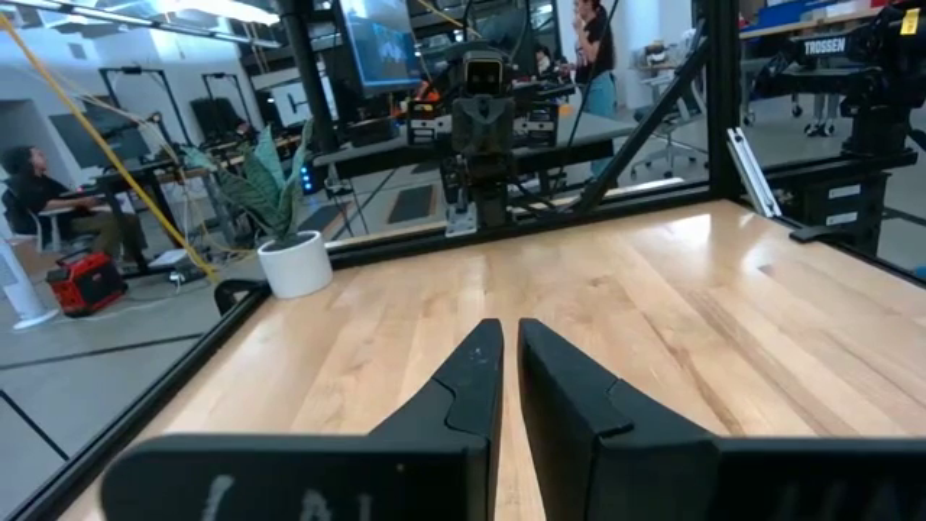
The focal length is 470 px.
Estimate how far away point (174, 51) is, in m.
4.249
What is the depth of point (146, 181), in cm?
426.6
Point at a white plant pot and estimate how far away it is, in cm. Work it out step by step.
Position in the image: (297, 267)
Opposite edges: (264, 275), (328, 255)
Apparent size = sqrt((328 - 264)^2 + (275 - 255)^2) = 67 px
Actual size: about 9.7 cm
Depth = focal length * actual size / apparent size = 470 * 9.7 / 67 = 68.0 cm
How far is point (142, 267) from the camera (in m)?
4.448
